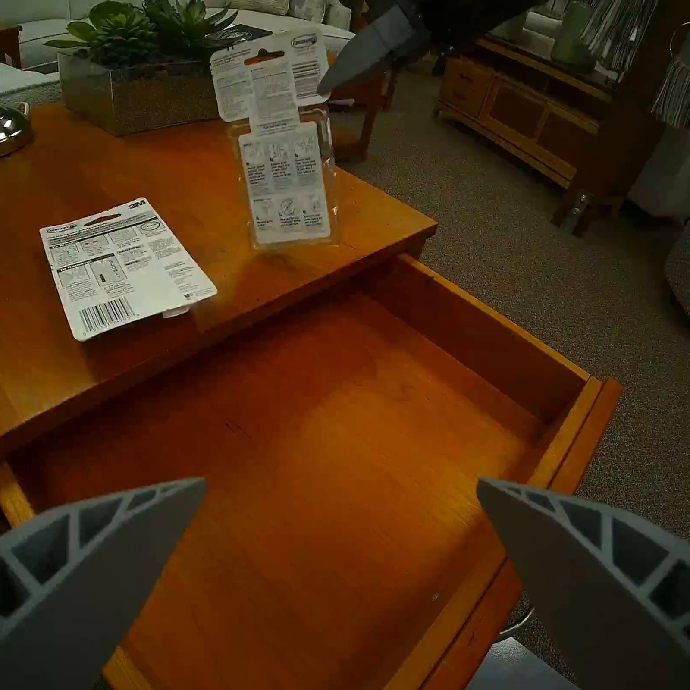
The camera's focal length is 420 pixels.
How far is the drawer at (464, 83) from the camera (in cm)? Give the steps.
Real size ≈ 33.8 cm
Opposite edges: (456, 108), (472, 63)
Size in pixels = sqrt((472 - 456)^2 + (108 - 63)^2) = 48 px
Distance = focal length * real size / size in pixels = 420 * 33.8 / 48 = 295.7 cm
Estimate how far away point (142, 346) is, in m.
0.286
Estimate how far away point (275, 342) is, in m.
0.459
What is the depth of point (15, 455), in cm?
30.6
